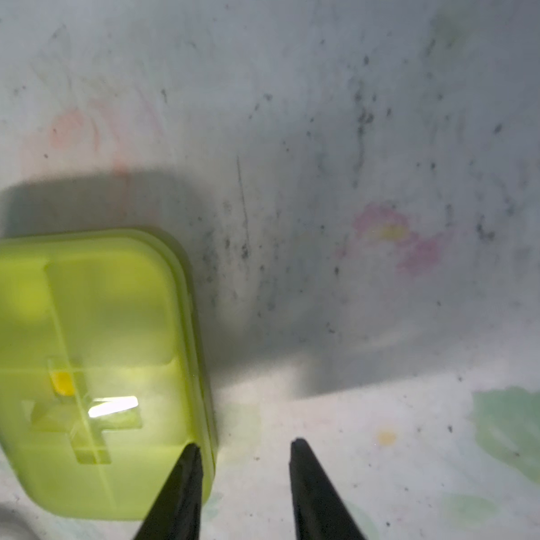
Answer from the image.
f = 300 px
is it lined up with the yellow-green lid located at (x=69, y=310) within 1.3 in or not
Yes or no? No
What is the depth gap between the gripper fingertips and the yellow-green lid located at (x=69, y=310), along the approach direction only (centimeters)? 1.1
